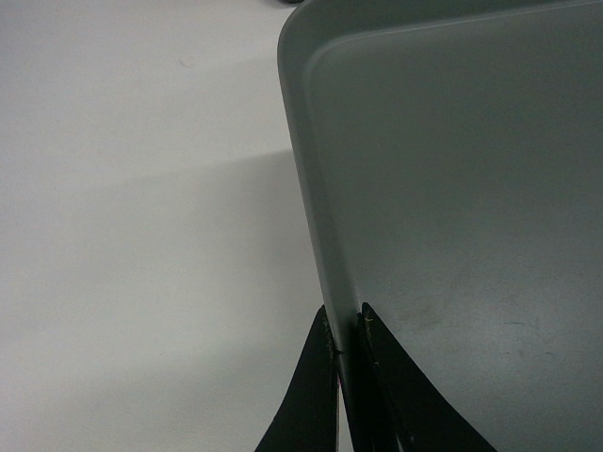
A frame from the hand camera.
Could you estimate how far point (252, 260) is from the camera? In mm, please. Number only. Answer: 207
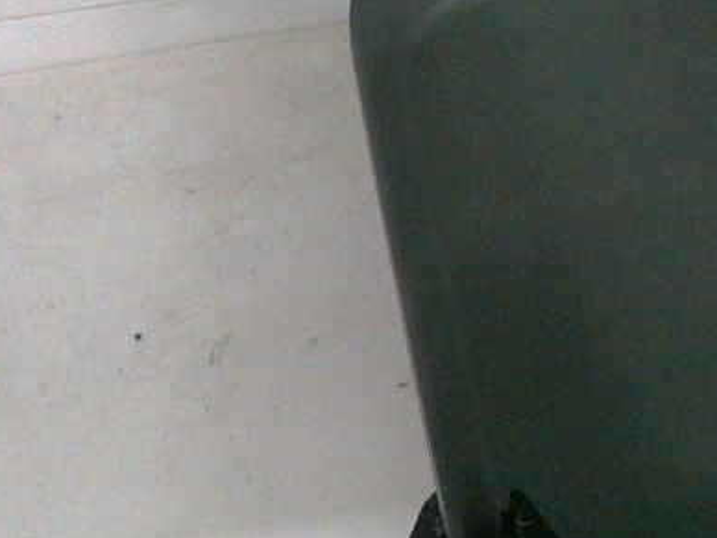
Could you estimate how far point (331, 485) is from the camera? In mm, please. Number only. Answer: 201
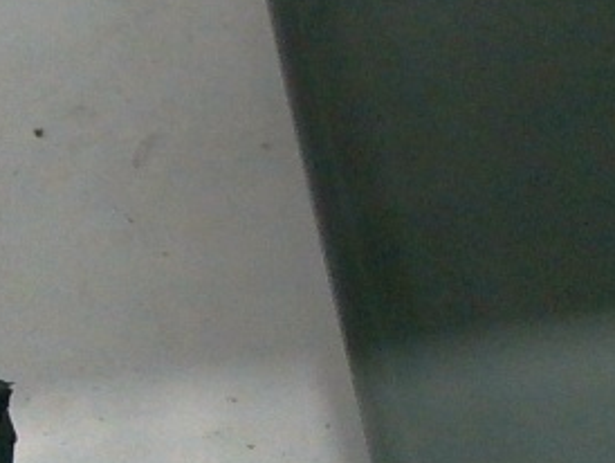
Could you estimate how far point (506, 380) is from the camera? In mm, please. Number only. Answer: 174
